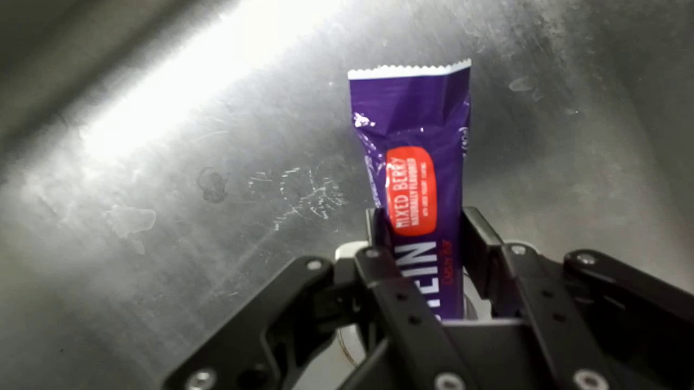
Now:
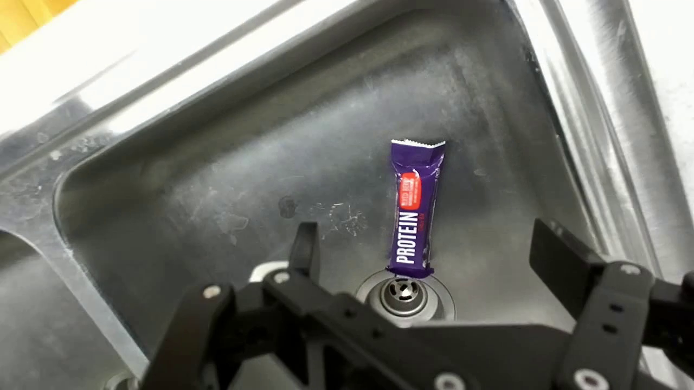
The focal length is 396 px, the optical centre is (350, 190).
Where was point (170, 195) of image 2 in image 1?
[21, 187]
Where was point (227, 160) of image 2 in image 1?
[102, 118]
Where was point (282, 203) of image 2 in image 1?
[204, 181]
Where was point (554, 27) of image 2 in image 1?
out of view
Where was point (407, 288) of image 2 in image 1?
hidden
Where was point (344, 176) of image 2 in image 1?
[295, 123]
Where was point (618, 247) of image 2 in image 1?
out of view
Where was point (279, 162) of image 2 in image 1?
[185, 112]
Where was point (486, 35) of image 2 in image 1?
out of view
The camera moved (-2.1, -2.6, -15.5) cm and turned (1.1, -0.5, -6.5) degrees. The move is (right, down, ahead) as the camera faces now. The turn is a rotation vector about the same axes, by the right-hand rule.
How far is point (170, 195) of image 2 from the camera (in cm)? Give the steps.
In image 1: (21, 187)
Lens distortion: small
Without the rotation = (21, 187) rotated by (-1.1, 0.5, 6.5) degrees = (29, 158)
Parallax in x = 29 − 170 = -141 px
Pixels from centre = 29 − 350 = -321 px
Depth = (focal length × move right − pixels from centre × move ahead) ÷ parallax = (396 × (-2.1) − (-321) × (-15.5)) ÷ (-141) = (-831.6 − 4975.5) ÷ (-141) = -5807.1 ÷ (-141) = 41.2 cm
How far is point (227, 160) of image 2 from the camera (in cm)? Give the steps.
In image 1: (102, 118)
Lens distortion: small
Without the rotation = (102, 118) rotated by (-1.1, 0.5, 6.5) degrees = (117, 99)
Parallax in x = 117 − 227 = -110 px
Pixels from centre = 117 − 350 = -233 px
Depth = (focal length × move right − pixels from centre × move ahead) ÷ parallax = (396 × (-2.1) − (-233) × (-15.5)) ÷ (-110) = (-831.6 − 3611.5) ÷ (-110) = -4443.1 ÷ (-110) = 40.4 cm
